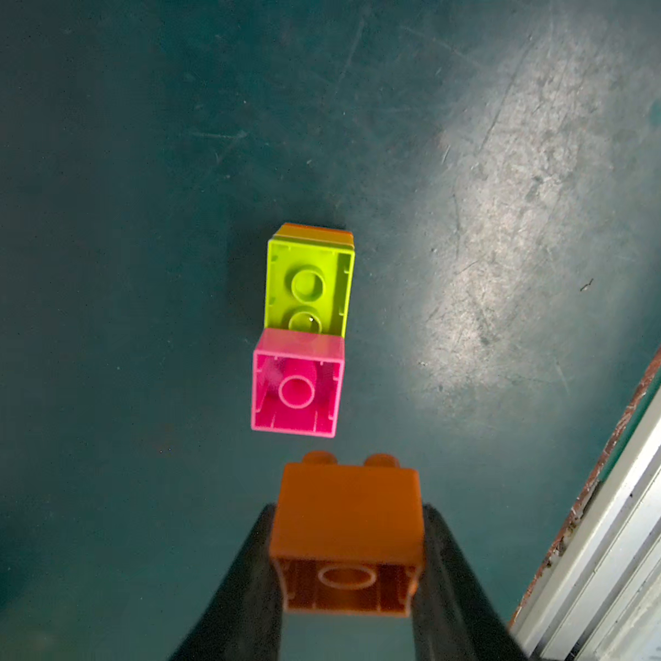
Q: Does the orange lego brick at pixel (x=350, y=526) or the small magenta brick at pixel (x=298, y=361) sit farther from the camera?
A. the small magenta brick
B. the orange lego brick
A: A
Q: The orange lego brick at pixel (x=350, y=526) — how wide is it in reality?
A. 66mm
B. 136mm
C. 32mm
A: C
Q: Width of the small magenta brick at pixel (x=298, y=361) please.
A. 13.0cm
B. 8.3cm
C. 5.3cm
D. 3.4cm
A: D
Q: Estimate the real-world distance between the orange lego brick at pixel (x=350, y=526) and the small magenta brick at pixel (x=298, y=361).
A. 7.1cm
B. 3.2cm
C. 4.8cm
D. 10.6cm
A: A
